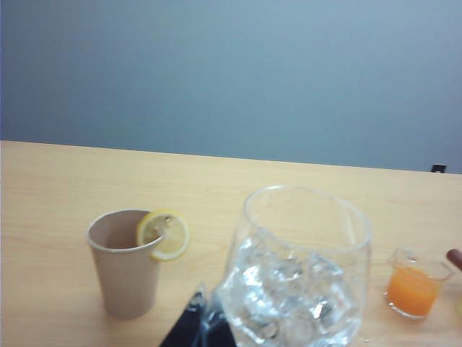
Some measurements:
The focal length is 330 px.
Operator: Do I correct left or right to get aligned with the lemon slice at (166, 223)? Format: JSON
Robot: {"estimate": "left"}
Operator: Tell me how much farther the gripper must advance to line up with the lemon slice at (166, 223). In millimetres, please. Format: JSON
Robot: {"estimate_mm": 191}
